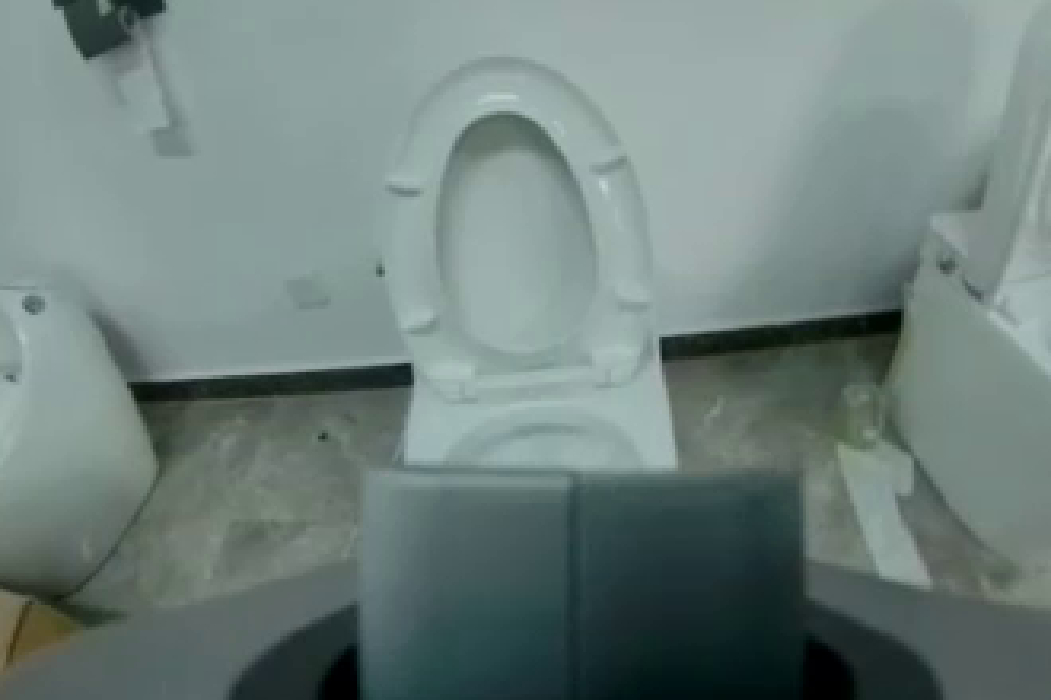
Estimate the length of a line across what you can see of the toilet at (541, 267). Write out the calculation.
Actual size ≈ 34.3 cm
Edge pixels: (385, 286), (651, 255)
Size in pixels = √((651 - 385)² + (286 - 255)²) = 268 px
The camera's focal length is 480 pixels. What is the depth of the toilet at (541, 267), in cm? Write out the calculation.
Depth = focal length × actual size / size in pixels = 480 × 34.3 / 268 = 61.4 cm
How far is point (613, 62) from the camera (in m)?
0.774
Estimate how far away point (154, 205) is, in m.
0.850
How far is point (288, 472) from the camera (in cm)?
103.8
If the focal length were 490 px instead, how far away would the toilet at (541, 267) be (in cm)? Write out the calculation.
Depth = focal length × actual size / size in pixels = 490 × 34.3 / 268 = 62.7 cm
